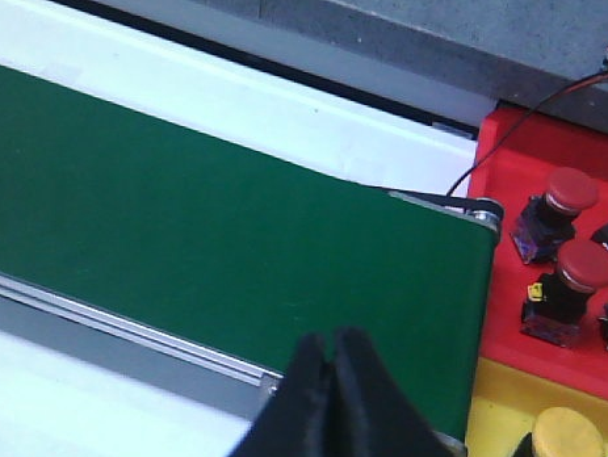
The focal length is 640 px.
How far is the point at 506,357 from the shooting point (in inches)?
16.26

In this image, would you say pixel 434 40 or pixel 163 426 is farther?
pixel 434 40

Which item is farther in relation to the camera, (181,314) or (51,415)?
(51,415)

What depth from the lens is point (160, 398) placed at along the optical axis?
40.4 centimetres

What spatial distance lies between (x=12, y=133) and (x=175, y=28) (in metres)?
0.238

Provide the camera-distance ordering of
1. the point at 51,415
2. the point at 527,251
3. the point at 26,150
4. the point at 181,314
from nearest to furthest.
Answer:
1. the point at 181,314
2. the point at 51,415
3. the point at 26,150
4. the point at 527,251

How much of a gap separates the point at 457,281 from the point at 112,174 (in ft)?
0.745

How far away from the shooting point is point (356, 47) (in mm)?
546

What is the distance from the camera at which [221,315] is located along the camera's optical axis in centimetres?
36.3

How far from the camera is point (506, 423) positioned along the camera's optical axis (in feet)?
1.372

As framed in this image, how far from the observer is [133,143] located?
43.3cm

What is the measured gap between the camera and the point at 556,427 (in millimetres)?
339

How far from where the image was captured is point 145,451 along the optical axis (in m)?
0.383

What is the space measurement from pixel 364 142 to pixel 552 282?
20.8 cm

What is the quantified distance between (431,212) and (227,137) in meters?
0.200

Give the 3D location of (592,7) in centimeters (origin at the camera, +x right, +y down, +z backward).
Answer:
(26.0, -19.9, -57.1)

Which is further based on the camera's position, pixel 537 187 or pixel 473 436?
pixel 537 187

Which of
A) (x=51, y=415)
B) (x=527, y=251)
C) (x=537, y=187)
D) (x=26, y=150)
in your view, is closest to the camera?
(x=51, y=415)

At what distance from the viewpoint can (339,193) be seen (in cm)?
42.8

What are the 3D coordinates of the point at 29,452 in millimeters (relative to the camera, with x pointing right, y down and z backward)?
(-153, 125, -375)

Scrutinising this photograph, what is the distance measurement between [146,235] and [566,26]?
15.59 inches

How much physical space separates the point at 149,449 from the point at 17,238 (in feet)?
0.469

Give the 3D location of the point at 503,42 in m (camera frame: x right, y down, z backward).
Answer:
(0.162, -0.151, -0.518)
